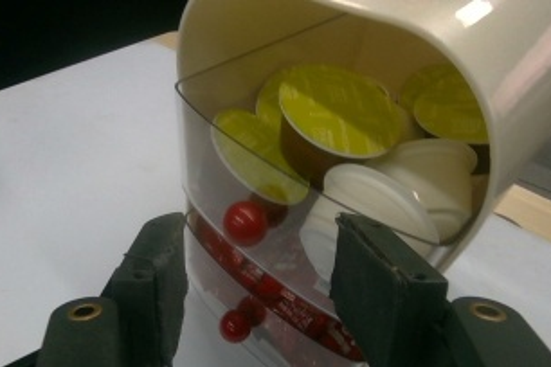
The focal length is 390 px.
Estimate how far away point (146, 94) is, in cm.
46.7
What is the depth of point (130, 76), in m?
0.494
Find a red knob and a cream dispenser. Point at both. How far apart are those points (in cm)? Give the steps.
Red knob: pixel (245, 222), depth ≈ 14.5 cm
Cream dispenser: pixel (528, 54), depth ≈ 10.5 cm
Offset in the image plane ≈ 8.7 cm
Depth offset = 14.5 − 10.5 = 4.0 cm
Total distance = √(offset in the image plane² + depth offset²) = √(8.7² + 4.0²) = 9.6 cm
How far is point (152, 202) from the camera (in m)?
0.345
